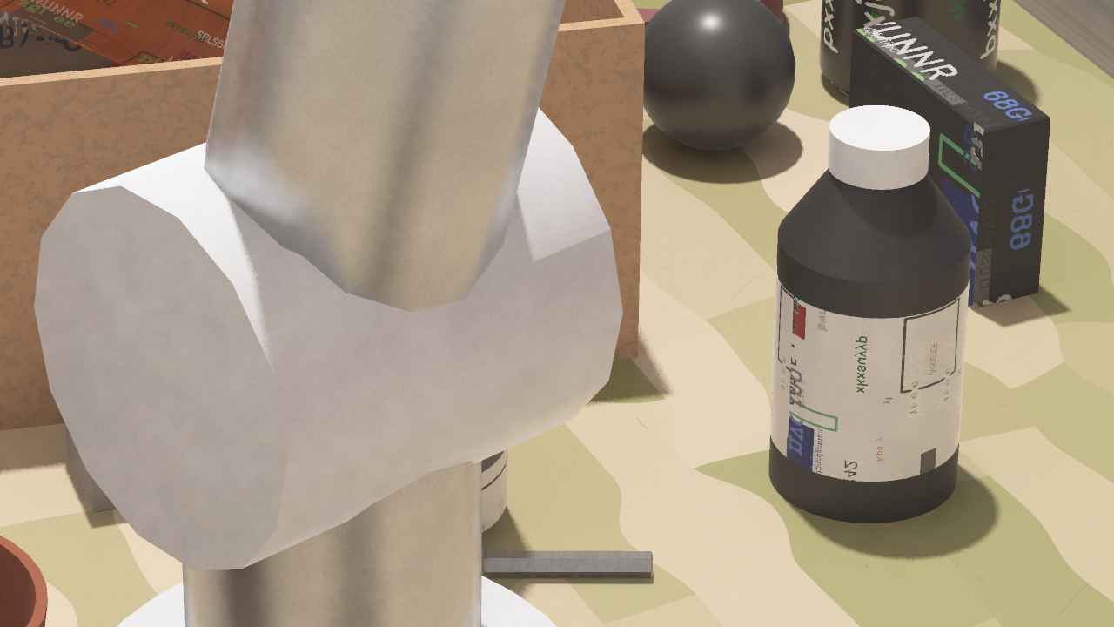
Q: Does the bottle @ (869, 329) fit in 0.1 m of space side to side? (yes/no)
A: Yes
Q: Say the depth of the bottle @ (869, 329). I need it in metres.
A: Around 1.4 m
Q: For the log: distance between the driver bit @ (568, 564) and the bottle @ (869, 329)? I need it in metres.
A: Around 0.1 m
